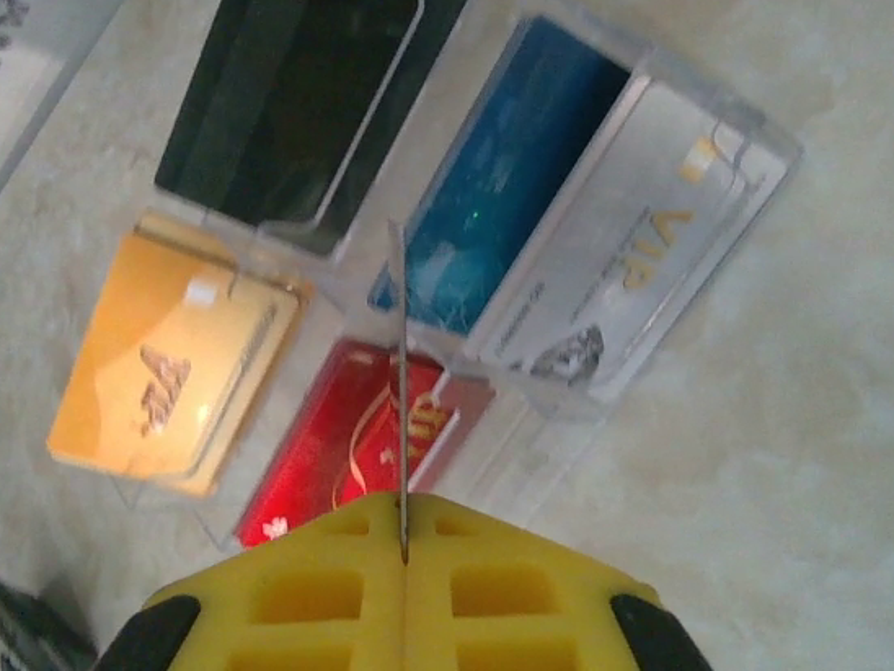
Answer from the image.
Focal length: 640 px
(1) Estimate the actual length of the thin credit card located at (529,131). Give it in cm.
Solution: My estimate is 8.3 centimetres.
